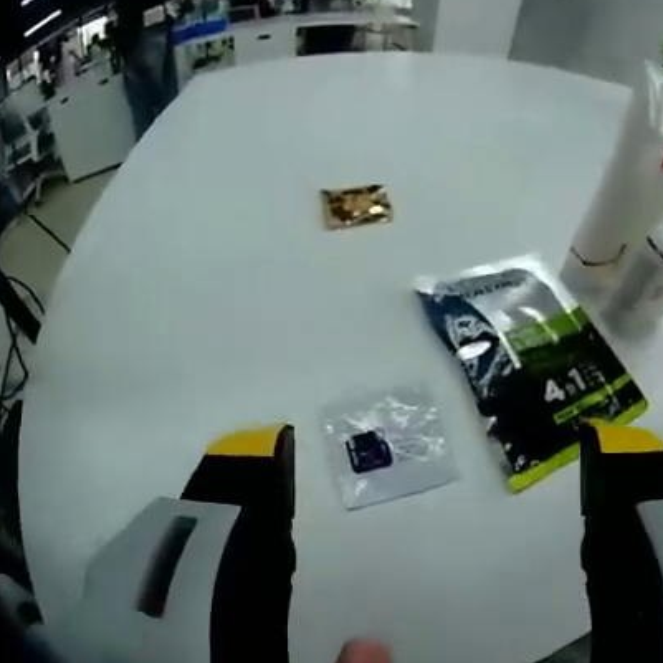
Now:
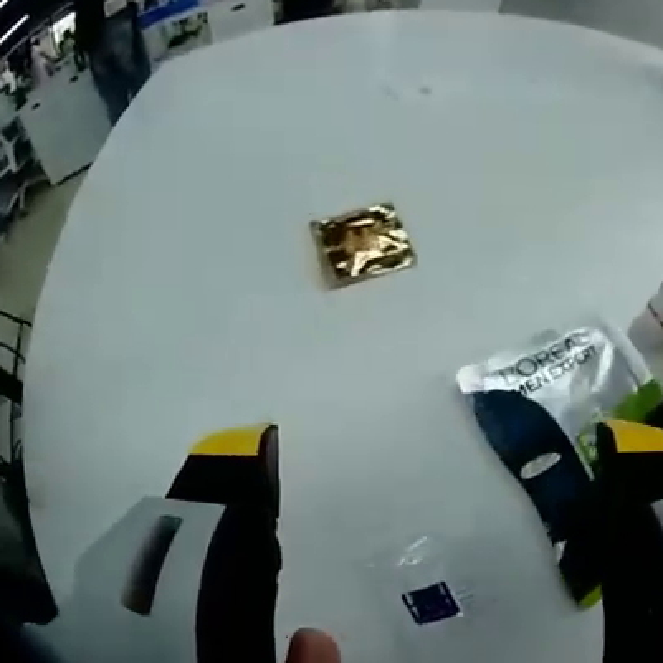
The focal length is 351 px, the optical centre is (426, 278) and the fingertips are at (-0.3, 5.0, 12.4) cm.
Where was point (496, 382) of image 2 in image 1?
[444, 291]
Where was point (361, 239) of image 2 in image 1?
[356, 203]
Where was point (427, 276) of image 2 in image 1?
[402, 227]
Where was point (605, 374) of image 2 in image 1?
[535, 296]
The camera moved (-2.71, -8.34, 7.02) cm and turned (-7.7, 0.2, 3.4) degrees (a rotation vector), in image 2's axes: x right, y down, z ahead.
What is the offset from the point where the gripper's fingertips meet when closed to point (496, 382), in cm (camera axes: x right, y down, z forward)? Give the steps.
In image 1: (444, 291)
Lens distortion: small
Without the rotation = (444, 291) rotated by (7.7, -0.2, -3.4) degrees = (442, 243)
Parallax in y = 243 - 382 = -139 px
Pixels from centre = 243 - 278 = -35 px
Depth = (focal length · move down - pixels from centre · move ahead) / parallax = (351 · (-8.34) - (-35) · 7.02) / (-139) = (-2927.34 - (-245.7)) / (-139) = -2681.64 / (-139) = 19.3 cm
Right of the camera ≈ 4.0 cm
Down from the camera ≈ 6.0 cm
From the fingertips = (right, down, depth) - fingertips = (4.0, 6.0, 19.3) - (-0.3, 5.0, 12.4) = (4.3, 1.0, 6.9) cm
Between the fingers? no
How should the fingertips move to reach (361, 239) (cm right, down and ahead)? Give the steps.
In image 1: (356, 203)
Lens distortion: small
Without the rotation = (356, 203) rotated by (7.7, -0.2, -3.4) degrees = (346, 156)
Parallax in y = 156 - 239 = -83 px
Pixels from centre = 156 - 278 = -122 px
Depth = (focal length · move down - pixels from centre · move ahead) / parallax = (351 · (-8.34) - (-122) · 7.02) / (-83) = (-2927.34 - (-856.44)) / (-83) = -2070.9 / (-83) = 25.0 cm
Right of the camera = (x - centre x) · depth / focal length = (361 - 426) · 25.0 / 351 = -4.6 cm
Down from the camera = (y - centre y) · depth / focal length = (239 - 278) · 25.0 / 351 = -2.8 cm
From the fingertips = (right, down, depth) - fingertips = (-4.6, -2.8, 25.0) - (-0.3, 5.0, 12.4) = (-4.3, -7.8, 12.6) cm
Between the fingers? no
